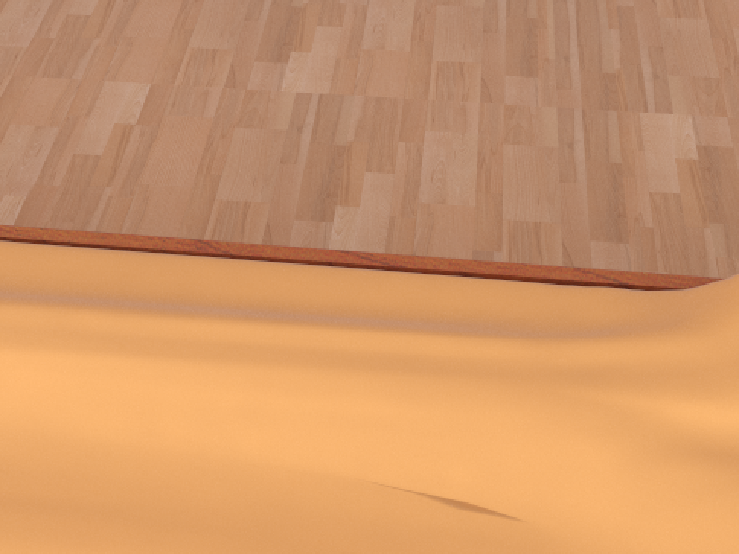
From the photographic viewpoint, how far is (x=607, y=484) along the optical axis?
965mm

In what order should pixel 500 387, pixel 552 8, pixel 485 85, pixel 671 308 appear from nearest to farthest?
pixel 500 387 → pixel 671 308 → pixel 485 85 → pixel 552 8

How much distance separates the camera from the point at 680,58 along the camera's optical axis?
2038mm

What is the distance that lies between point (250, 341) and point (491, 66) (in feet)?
3.46

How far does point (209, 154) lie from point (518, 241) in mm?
438

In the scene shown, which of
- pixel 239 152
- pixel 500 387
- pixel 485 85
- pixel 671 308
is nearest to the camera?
pixel 500 387

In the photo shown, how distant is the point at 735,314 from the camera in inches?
43.6

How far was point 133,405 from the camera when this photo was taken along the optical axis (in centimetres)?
101

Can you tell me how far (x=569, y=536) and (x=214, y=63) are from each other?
4.05ft

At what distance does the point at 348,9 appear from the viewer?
2.13 metres

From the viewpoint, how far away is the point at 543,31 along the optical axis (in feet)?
6.87

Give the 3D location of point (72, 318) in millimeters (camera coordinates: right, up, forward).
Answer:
(-238, -34, 1069)

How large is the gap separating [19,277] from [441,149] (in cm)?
83

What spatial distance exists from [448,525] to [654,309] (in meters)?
0.30

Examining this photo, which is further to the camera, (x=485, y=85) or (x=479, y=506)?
(x=485, y=85)

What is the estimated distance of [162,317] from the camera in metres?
1.07

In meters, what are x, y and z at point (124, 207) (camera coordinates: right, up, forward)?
(-0.32, 0.09, 1.73)

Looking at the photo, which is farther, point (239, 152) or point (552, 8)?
point (552, 8)

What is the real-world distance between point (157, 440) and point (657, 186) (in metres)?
0.99

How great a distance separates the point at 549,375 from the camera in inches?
41.0

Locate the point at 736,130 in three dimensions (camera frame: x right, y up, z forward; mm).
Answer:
(498, 200, 1898)

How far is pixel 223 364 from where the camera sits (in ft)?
3.39

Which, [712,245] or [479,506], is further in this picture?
[712,245]
